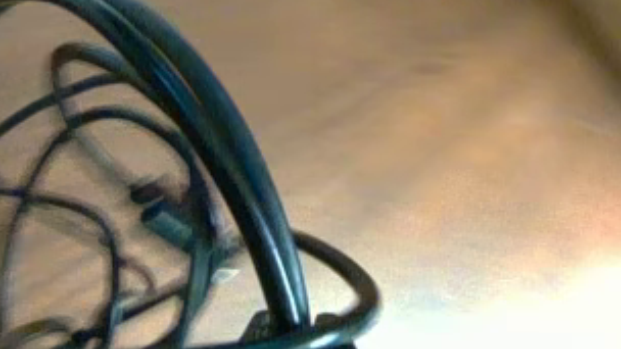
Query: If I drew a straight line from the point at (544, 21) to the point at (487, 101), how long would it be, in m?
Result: As the crow flies, the point at (544, 21) to the point at (487, 101) is 0.231 metres.
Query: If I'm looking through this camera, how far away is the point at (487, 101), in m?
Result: Seen from the camera, the point at (487, 101) lies at a depth of 0.621 metres.
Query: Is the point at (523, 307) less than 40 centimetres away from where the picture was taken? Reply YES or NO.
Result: NO.
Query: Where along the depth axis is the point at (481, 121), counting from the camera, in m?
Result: The point at (481, 121) is at a depth of 0.600 metres.
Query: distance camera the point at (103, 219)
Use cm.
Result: The estimated depth of the point at (103, 219) from the camera is 33.9 centimetres.
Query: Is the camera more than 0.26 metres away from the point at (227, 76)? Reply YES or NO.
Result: YES.
